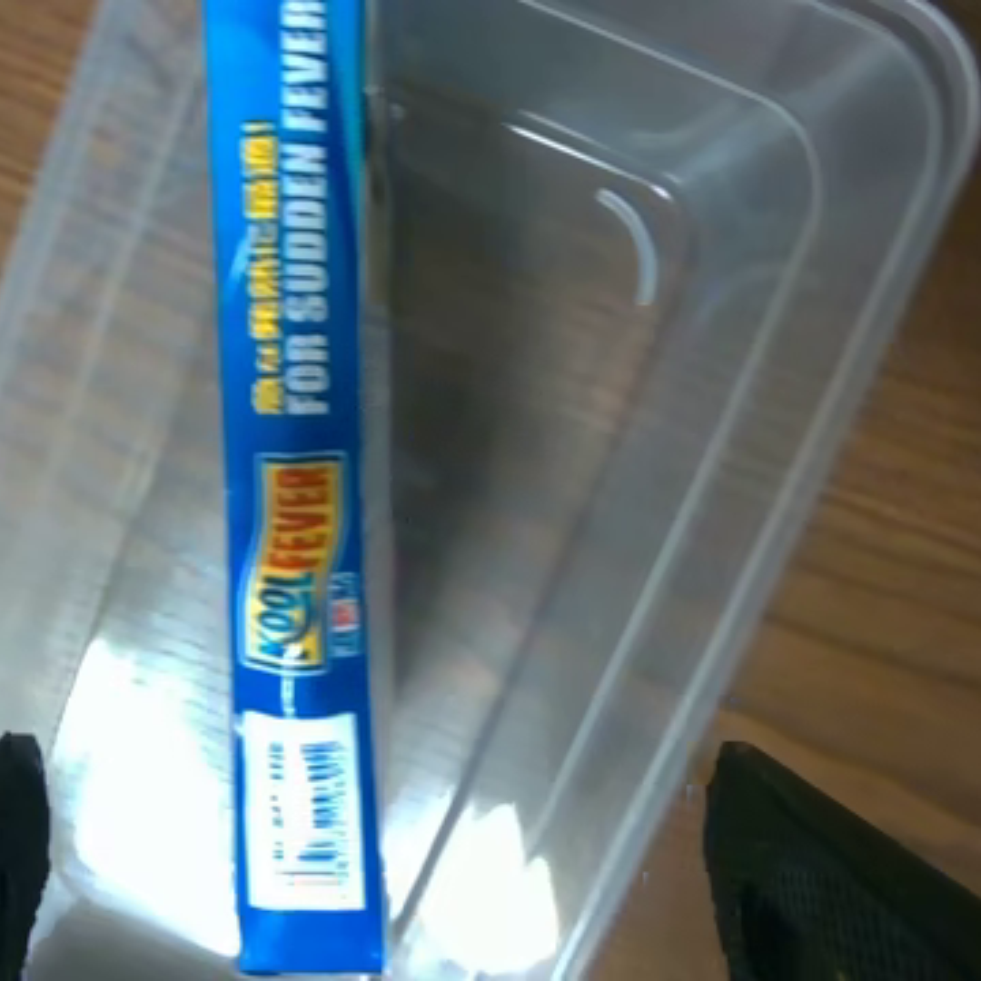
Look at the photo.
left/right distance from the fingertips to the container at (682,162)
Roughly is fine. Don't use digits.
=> Right by eight centimetres
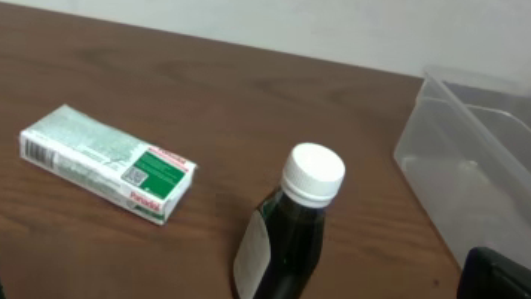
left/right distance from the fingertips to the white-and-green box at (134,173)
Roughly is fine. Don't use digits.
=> Left by six centimetres
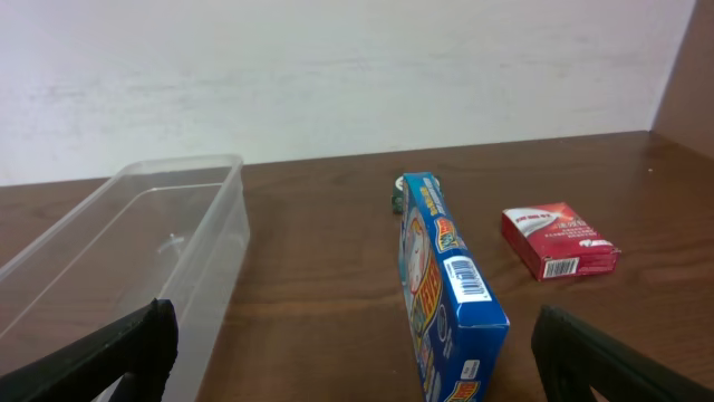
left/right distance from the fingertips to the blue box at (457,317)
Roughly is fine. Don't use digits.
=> Right by five centimetres
